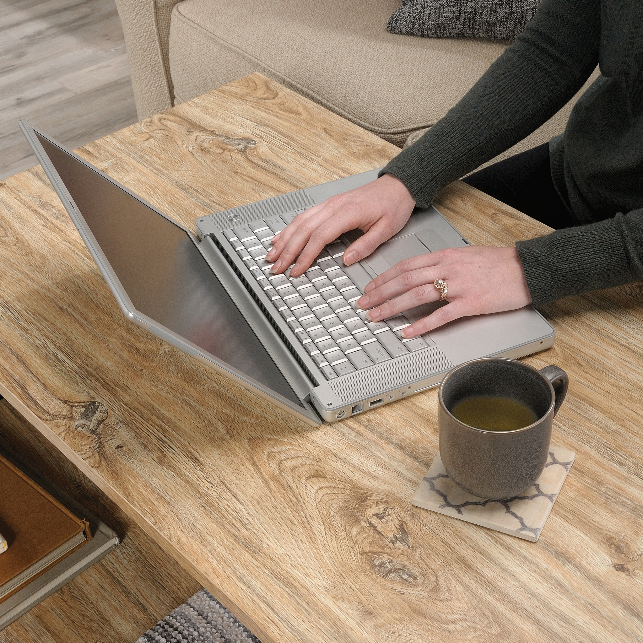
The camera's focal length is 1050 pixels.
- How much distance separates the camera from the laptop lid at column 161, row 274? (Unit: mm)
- 878 millimeters
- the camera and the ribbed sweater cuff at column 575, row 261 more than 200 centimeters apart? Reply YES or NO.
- NO
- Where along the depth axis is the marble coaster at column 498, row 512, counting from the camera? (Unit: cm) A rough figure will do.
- 77 centimeters
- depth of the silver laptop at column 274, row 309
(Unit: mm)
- 908 millimeters
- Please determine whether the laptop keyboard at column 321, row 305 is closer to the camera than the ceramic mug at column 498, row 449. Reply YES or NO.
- NO
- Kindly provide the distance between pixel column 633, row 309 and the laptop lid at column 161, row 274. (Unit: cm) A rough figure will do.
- 41 centimeters
